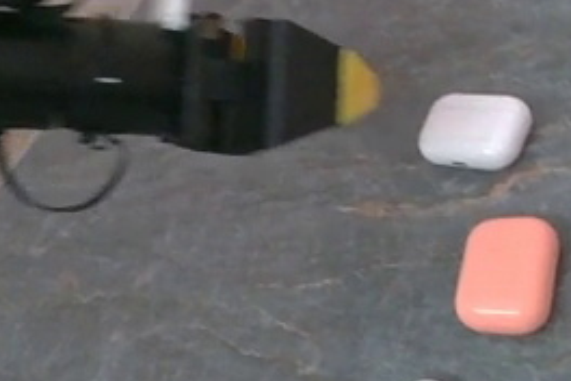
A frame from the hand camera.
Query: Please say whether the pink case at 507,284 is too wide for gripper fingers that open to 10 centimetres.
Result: no
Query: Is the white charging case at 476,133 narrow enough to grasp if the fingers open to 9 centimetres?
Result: yes
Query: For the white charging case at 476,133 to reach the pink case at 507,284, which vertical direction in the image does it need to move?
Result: down
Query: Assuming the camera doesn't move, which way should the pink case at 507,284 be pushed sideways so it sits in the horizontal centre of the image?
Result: left
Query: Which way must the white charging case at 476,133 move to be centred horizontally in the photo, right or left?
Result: left
